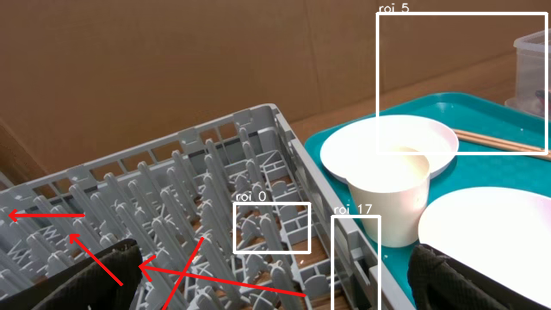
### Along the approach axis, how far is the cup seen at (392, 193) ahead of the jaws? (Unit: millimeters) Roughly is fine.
122

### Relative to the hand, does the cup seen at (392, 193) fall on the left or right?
right

